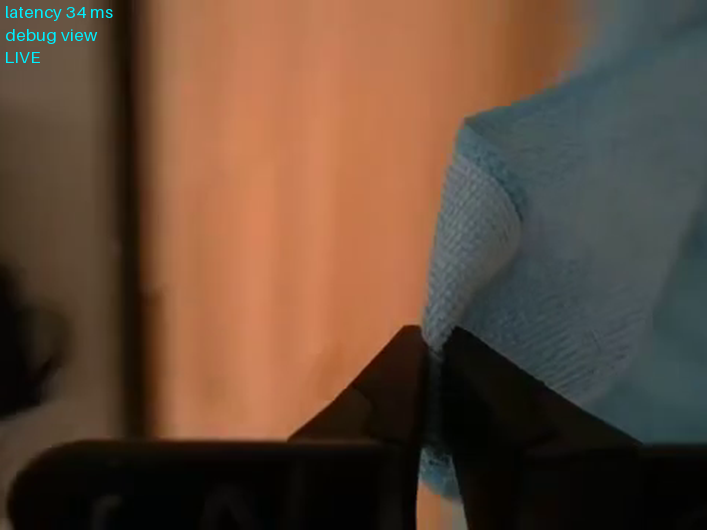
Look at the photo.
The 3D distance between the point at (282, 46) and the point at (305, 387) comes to 20.3 cm.
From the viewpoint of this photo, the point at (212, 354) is 33.2 cm away.
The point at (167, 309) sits 34.9 cm from the camera.
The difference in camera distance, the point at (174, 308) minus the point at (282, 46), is 6.7 cm.
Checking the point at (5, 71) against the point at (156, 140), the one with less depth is the point at (156, 140).
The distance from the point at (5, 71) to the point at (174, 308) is 24.3 cm.
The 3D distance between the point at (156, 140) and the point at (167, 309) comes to 11.7 cm.
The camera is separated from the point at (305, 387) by 29.8 cm.
